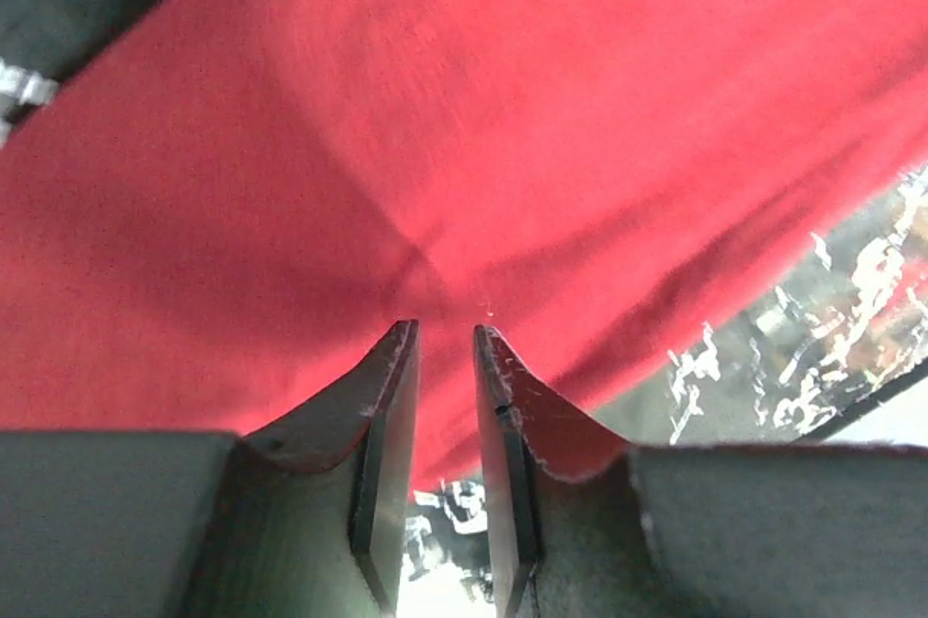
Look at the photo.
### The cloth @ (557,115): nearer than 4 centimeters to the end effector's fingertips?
No.

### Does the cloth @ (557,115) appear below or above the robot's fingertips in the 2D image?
Above.

